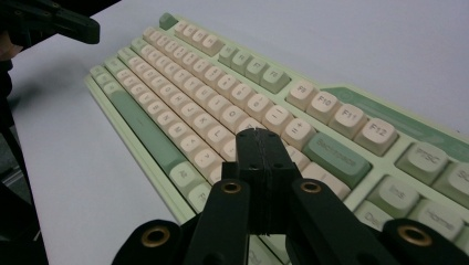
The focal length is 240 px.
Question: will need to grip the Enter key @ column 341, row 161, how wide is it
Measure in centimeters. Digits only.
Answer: 1.7

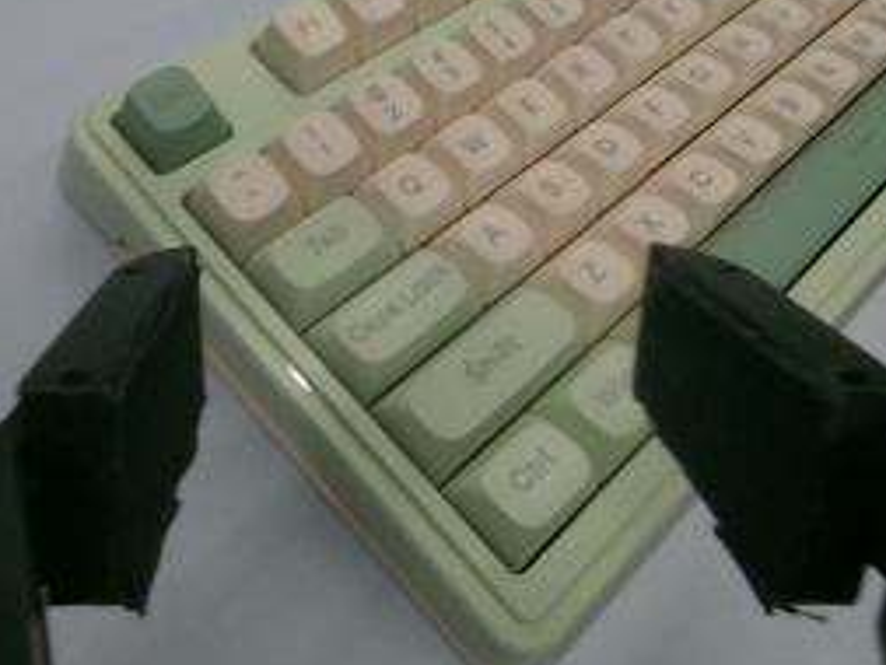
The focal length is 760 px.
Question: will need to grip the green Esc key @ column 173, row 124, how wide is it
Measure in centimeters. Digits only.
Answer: 1.8

